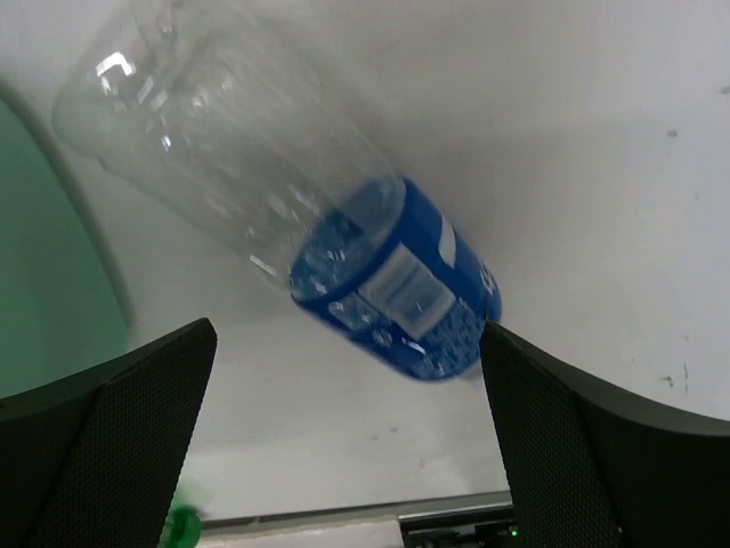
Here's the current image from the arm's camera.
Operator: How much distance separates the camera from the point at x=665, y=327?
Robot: around 260 mm
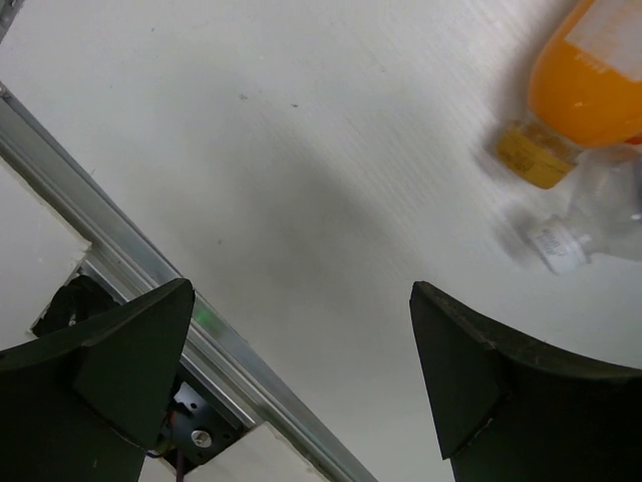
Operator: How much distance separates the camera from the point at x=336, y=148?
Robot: around 257 mm
